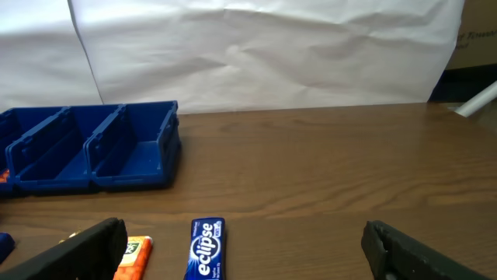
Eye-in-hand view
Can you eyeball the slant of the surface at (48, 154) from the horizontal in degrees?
88
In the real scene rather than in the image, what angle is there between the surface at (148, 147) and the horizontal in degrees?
3
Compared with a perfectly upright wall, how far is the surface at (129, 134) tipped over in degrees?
2
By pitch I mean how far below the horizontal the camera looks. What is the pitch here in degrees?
30
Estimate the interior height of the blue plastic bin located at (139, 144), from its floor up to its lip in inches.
3
